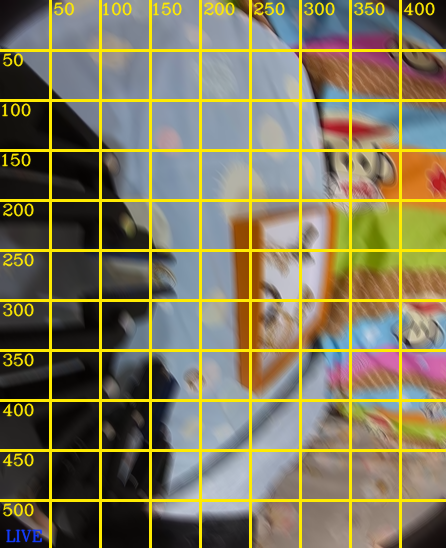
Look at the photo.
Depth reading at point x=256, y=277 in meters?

0.172 m

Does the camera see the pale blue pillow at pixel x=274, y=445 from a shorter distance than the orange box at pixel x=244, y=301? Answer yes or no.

no

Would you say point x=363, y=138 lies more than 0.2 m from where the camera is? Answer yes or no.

yes

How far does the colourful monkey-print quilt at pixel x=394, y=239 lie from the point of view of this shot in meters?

0.336 m

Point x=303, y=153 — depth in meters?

0.233 m

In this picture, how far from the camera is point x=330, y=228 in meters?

0.298 m

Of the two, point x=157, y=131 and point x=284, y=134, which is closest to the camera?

point x=157, y=131

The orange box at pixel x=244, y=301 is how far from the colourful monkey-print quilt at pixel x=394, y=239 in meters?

0.385 m

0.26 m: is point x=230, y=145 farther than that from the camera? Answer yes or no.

no

